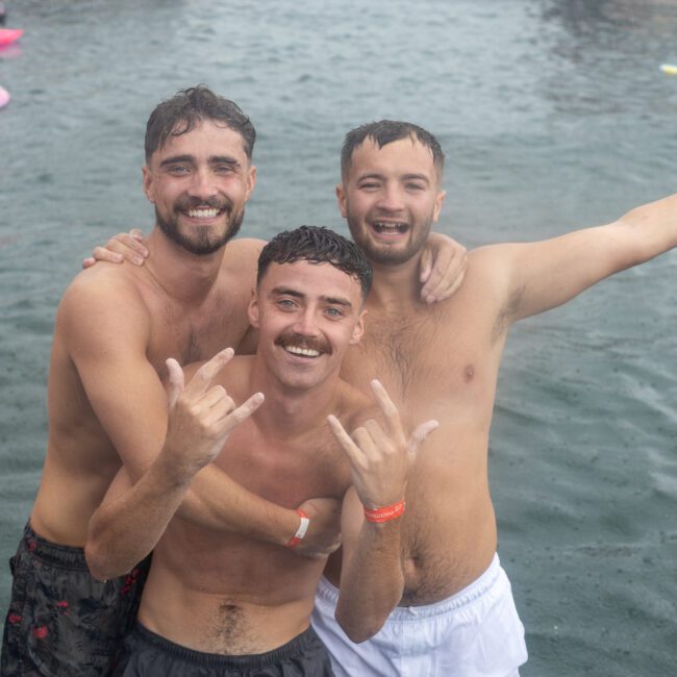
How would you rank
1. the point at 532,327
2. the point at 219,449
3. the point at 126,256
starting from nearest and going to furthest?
the point at 219,449 < the point at 126,256 < the point at 532,327

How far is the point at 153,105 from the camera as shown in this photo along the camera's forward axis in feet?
46.9

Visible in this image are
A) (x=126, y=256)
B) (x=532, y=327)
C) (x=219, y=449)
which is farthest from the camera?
(x=532, y=327)

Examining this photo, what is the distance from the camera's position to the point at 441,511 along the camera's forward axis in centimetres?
377

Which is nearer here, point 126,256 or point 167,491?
point 167,491

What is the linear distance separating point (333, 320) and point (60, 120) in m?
11.3

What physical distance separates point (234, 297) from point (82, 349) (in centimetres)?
76

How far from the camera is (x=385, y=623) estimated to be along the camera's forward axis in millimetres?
3760

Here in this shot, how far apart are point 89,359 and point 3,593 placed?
288 cm

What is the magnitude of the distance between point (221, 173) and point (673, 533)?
3.89 metres

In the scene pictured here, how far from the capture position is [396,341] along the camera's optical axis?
3898 mm

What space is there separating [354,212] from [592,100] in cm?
1250

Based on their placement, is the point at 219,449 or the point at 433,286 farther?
the point at 433,286

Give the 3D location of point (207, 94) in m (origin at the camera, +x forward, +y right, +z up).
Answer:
(3.78, -0.46, 0.86)

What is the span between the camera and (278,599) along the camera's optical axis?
11.4ft

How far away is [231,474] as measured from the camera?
3.44 m

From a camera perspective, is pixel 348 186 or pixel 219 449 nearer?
pixel 219 449

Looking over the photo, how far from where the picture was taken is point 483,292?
3.98 meters

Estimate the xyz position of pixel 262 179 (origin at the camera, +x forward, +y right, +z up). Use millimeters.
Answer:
(12125, -851, 1789)

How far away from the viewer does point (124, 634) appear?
3.73m

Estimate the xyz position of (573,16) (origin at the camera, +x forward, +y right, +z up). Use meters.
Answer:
(20.91, 4.56, 6.26)

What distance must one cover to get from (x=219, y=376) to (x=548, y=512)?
11.6ft

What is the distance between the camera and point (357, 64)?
16.9 m
